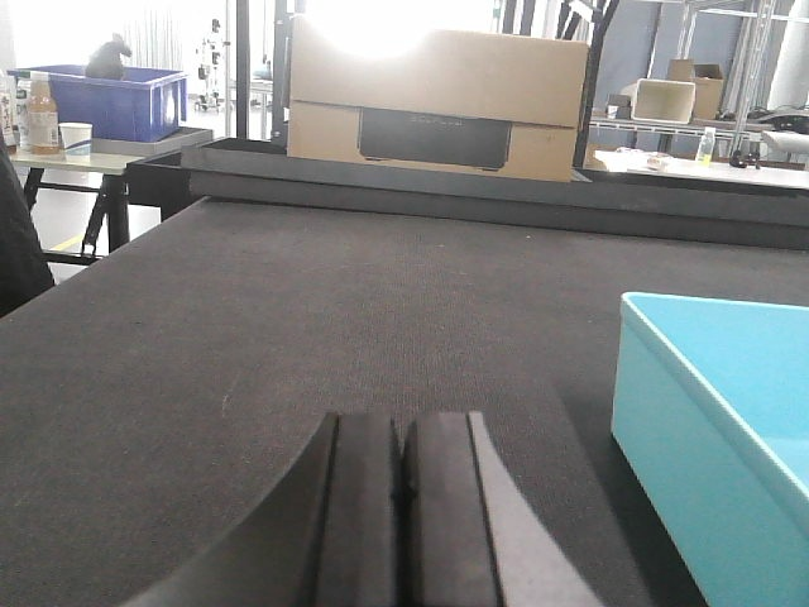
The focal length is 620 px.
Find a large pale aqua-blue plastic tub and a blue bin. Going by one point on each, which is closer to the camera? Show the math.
Large pale aqua-blue plastic tub: at (712, 404), depth ≈ 29.3 cm
Blue bin: at (142, 106), depth ≈ 145.0 cm
Depths: 29.3 < 145.0
Answer: large pale aqua-blue plastic tub
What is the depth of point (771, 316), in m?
0.424
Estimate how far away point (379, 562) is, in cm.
7.4
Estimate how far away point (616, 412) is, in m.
0.431
